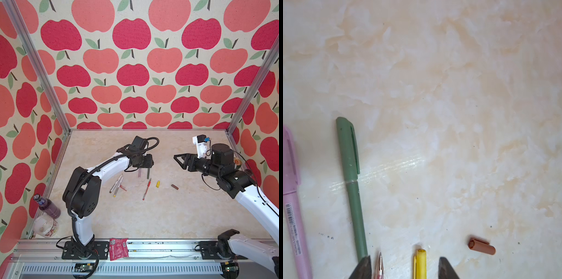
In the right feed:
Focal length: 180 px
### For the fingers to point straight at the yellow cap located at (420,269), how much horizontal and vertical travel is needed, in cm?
Move 2.0 centimeters right and 10.5 centimeters down to align with the yellow cap located at (420,269).

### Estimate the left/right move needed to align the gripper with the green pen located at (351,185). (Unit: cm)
Looks like 4.9 centimeters left.

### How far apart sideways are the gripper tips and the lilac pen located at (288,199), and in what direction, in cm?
9.6 centimeters left or so.

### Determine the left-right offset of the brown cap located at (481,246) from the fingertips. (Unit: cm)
Should be 10.3 centimeters right.

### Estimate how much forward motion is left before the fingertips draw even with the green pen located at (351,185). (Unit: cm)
Close to 8.7 centimeters.

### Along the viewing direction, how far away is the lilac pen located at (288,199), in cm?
About 15.5 centimeters from the camera.

